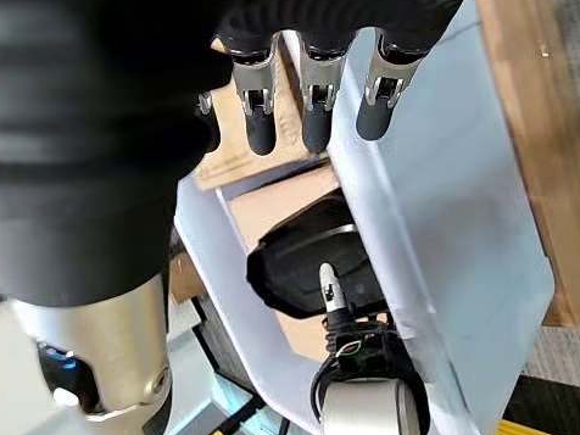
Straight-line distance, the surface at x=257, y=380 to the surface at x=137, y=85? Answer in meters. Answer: 0.628 meters
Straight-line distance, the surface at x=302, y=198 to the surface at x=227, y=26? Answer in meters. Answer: 0.334 meters
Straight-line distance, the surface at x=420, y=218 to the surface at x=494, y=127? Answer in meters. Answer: 0.192 meters
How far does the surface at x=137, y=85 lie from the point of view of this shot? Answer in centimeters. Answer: 5.0 centimeters
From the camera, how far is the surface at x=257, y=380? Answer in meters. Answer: 0.614 meters
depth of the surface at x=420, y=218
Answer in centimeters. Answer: 29.0 centimeters
